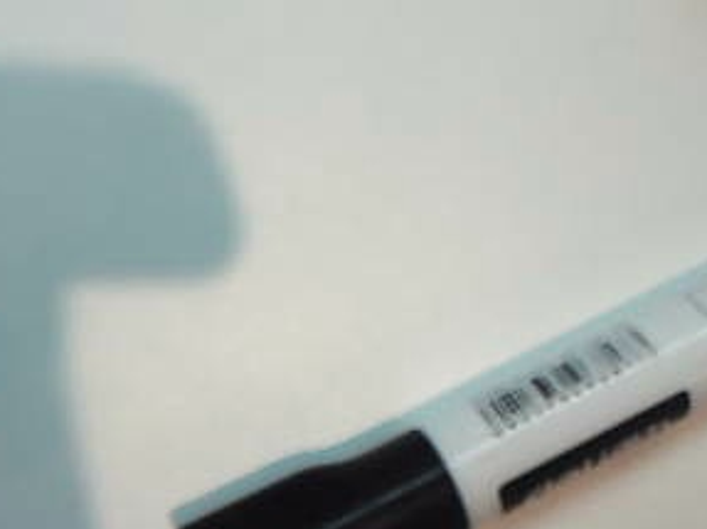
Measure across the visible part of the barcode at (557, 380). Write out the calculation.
Actual size ≈ 2.4 cm
Edge pixels: (485, 419), (644, 335)
Apparent size = √((644 − 485)² + (419 − 335)²) = 180 px
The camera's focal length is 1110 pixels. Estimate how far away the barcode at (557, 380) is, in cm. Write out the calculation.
Depth = focal length × actual size ÷ apparent size = 1110 × 2.4 ÷ 180 = 14.8 cm
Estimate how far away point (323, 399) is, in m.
0.142
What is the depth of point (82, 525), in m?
0.133
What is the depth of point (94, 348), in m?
0.135
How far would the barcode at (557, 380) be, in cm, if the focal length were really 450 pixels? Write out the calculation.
Depth = focal length × actual size ÷ apparent size = 450 × 2.4 ÷ 180 = 6.0 cm
